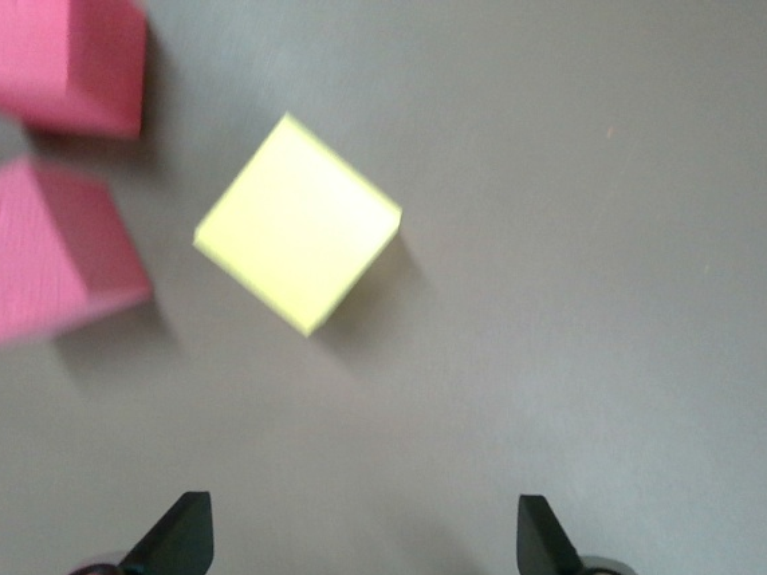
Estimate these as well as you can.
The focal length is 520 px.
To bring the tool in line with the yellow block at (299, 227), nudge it left.
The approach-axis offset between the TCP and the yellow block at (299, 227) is 5.1 centimetres.
